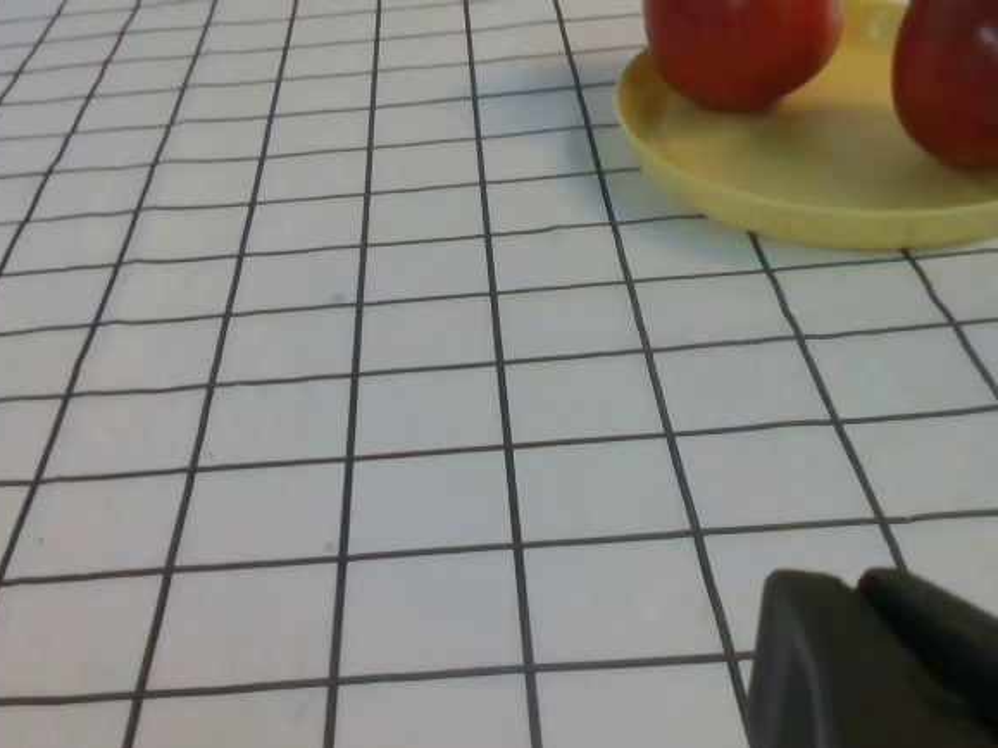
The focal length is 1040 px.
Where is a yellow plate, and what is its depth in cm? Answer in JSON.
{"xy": [823, 171], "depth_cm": 40.2}
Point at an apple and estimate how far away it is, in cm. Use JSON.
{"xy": [731, 56], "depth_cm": 40.1}
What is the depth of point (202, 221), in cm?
43.3
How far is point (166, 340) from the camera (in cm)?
37.4
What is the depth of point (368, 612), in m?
0.273
